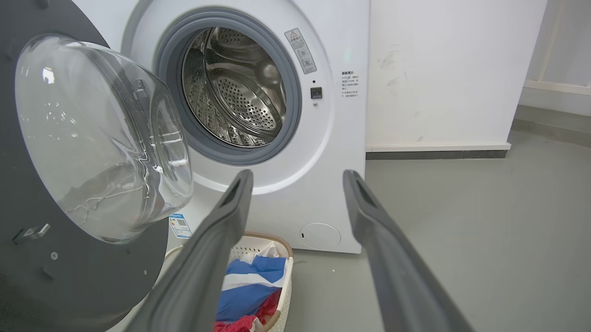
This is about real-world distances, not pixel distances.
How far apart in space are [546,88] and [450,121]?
0.723 meters

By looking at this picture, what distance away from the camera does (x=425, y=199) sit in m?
0.841

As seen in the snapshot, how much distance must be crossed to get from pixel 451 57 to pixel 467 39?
74 mm

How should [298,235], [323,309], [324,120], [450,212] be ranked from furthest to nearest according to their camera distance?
[450,212]
[298,235]
[323,309]
[324,120]

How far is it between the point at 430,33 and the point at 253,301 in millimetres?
1043

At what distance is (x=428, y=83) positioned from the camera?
0.916 meters

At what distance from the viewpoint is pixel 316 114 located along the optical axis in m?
0.475

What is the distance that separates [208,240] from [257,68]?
838mm

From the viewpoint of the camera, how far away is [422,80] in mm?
913

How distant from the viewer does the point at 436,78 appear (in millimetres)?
900

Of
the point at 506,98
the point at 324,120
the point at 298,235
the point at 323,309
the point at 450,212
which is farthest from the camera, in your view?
the point at 506,98

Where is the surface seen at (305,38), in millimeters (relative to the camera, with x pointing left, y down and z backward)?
(-22, -226, -407)

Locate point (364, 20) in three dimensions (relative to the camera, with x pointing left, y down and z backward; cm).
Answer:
(-11.5, -23.0, -36.1)

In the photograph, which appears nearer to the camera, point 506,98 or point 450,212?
point 450,212

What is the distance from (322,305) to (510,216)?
0.678 m

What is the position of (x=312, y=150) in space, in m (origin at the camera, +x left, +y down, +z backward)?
(-0.043, -0.030, -0.516)

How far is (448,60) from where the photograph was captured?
0.860 m

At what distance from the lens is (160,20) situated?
44.5cm

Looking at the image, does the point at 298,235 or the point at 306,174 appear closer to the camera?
the point at 306,174

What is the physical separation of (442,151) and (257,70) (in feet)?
2.925

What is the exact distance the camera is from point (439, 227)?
0.720 meters

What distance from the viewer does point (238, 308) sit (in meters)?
0.481

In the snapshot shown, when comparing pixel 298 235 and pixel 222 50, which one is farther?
pixel 222 50
